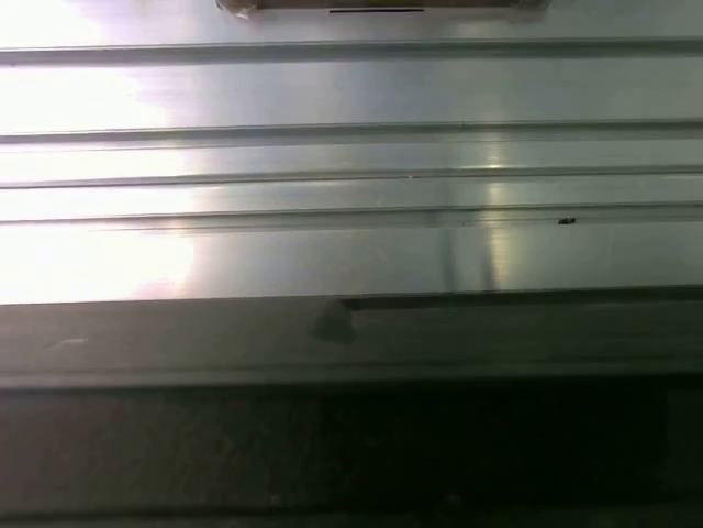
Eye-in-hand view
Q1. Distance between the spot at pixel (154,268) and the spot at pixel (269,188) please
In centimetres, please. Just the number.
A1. 7.1

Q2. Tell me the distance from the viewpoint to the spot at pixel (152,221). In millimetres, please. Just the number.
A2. 217

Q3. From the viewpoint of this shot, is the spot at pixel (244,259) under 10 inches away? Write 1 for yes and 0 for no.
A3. 1

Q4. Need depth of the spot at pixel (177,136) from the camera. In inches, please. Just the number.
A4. 8.3

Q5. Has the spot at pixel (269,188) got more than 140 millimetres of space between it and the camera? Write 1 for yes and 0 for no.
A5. 1

